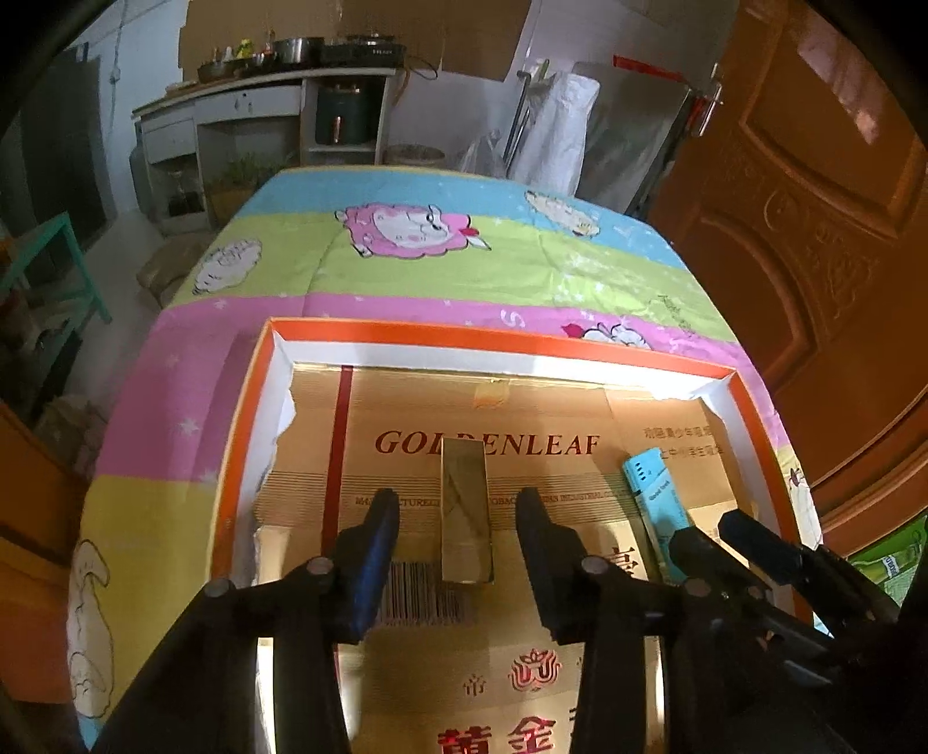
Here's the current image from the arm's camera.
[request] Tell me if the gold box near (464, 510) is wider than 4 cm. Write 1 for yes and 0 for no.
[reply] 0
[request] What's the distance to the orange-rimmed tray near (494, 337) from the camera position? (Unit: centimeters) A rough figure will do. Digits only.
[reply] 17
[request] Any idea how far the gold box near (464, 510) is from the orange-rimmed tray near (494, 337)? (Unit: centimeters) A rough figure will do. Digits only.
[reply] 8
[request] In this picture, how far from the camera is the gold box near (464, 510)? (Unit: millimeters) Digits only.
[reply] 125
